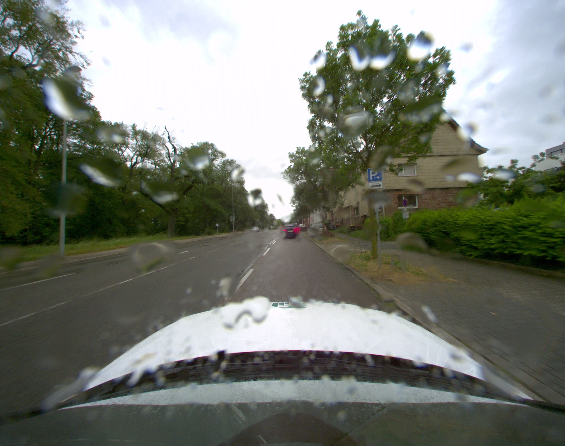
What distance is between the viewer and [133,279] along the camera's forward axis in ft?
19.9

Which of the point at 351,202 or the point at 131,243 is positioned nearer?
the point at 131,243

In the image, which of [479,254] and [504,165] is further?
[504,165]

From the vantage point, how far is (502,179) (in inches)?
639

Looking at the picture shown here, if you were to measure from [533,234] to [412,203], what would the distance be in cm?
1802

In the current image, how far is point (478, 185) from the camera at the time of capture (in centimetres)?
1746

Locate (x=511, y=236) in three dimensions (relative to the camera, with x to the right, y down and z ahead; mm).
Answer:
(6001, 384, 5626)

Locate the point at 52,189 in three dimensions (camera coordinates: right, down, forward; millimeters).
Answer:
(-32167, -4371, 29092)

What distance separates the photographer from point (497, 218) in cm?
607

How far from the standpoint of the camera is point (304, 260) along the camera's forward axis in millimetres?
8872

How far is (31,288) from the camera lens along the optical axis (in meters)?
5.61

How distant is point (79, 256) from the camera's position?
39.7ft

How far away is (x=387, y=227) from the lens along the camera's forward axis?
14866mm

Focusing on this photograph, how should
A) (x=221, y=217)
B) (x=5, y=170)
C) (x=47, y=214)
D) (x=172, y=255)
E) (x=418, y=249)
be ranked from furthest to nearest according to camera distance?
1. (x=221, y=217)
2. (x=47, y=214)
3. (x=5, y=170)
4. (x=172, y=255)
5. (x=418, y=249)

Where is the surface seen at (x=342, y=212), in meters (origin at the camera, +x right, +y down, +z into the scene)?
(8.40, -1.46, 31.67)

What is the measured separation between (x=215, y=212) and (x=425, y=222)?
41737 mm

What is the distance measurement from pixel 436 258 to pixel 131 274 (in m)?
10.3

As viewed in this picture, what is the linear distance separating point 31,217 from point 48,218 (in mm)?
22408

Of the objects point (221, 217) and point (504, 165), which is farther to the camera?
point (221, 217)

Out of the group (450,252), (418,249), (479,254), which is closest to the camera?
(479,254)

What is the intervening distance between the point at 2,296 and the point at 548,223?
13033 mm

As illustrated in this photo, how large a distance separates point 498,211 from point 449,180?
14.2 m

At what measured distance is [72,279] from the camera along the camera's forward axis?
21.2 feet
